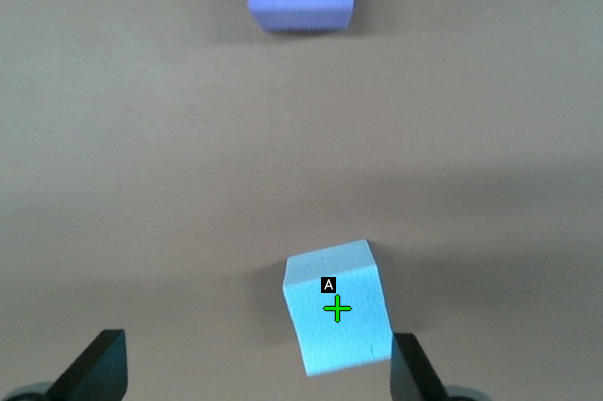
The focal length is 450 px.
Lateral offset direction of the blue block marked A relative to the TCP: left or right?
right
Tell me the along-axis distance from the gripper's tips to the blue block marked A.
approx. 11.0 centimetres
